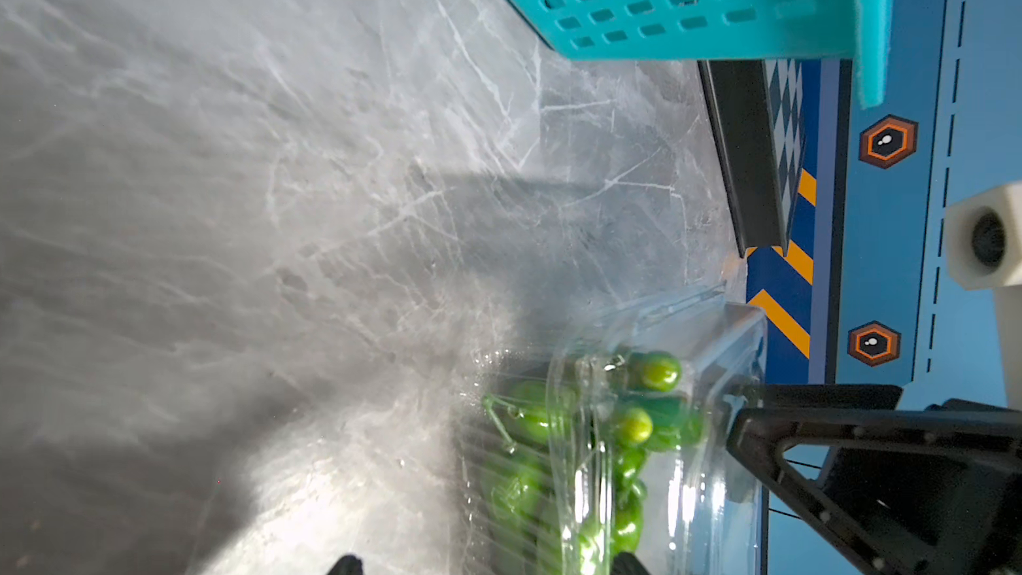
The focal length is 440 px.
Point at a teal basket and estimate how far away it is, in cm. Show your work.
Pixel: (637, 1)
Opposite edges: (531, 24), (889, 24)
Size in pixels = 889 - 531 = 358 px
Actual size ≈ 10.6 cm
Distance = focal length * actual size / size in pixels = 440 * 10.6 / 358 = 13.0 cm
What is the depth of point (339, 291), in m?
0.117
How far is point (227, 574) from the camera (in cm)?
10.2
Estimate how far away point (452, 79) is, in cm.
14.2
